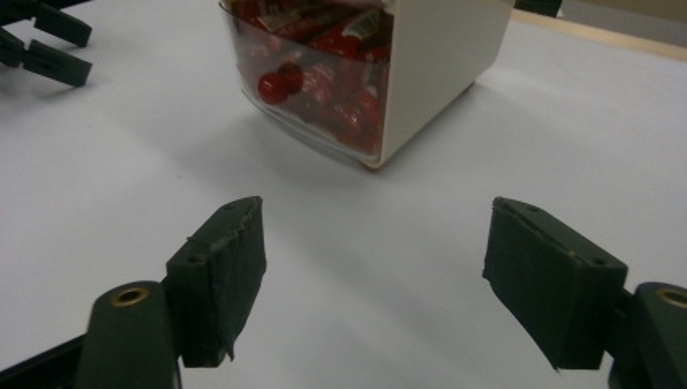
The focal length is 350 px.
box visible? -> yes
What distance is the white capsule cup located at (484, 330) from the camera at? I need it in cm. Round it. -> I can't find the white capsule cup in this picture.
How much is the distance from the spot at (384, 230) to the spot at (38, 297)? I need it in cm. Round it. -> The vector from the spot at (384, 230) to the spot at (38, 297) has a length of 17 cm.
Could you estimate how far the spot at (140, 216) is from the camera? I need it in cm. Round it. -> The distance between the lens and the spot at (140, 216) is 20 cm.
